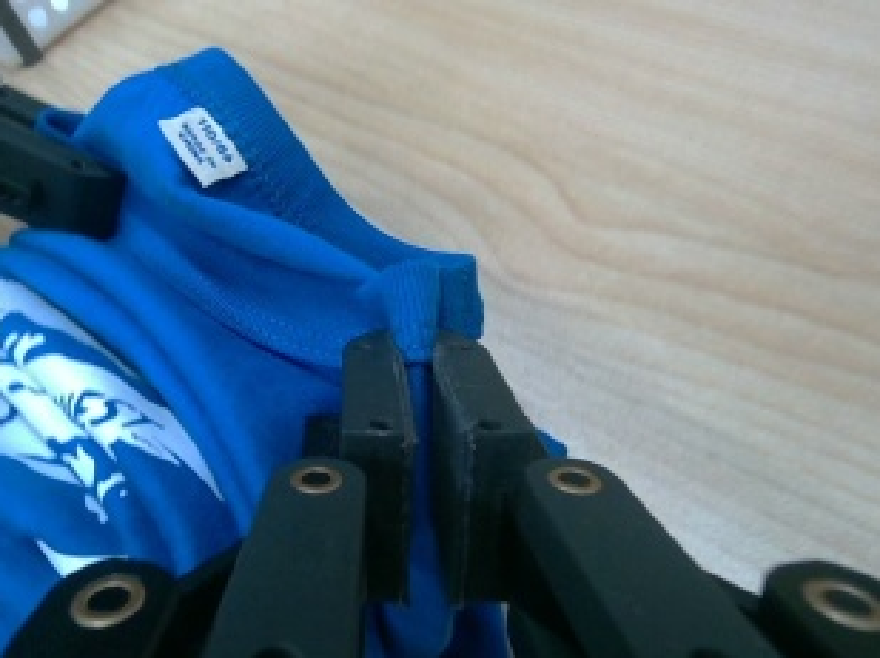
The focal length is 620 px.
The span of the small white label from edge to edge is 1 centimeter.
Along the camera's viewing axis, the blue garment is 13 centimeters out.
